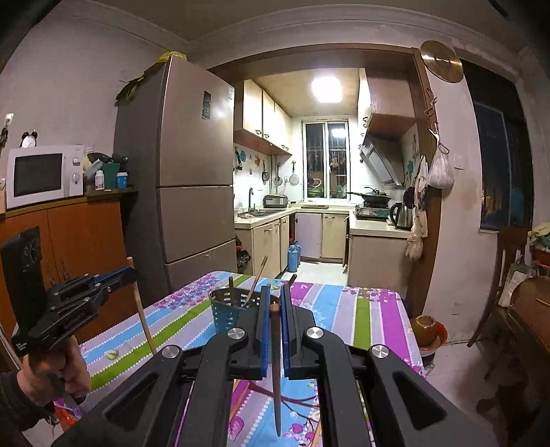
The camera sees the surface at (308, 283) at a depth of 78 centimetres.
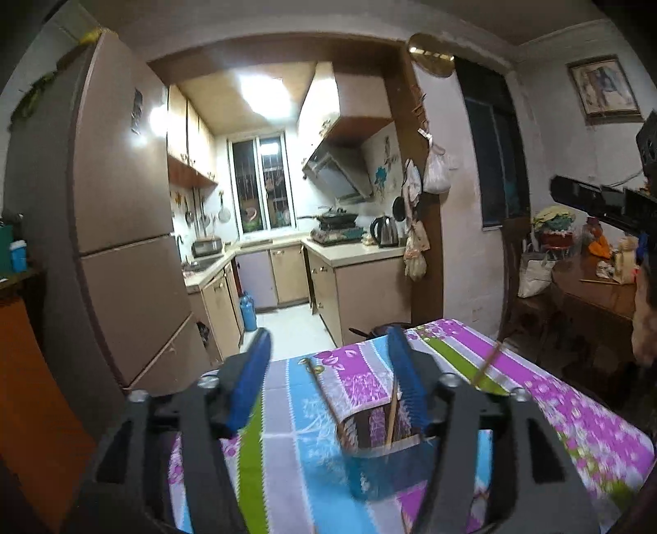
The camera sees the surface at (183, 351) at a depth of 80 centimetres.
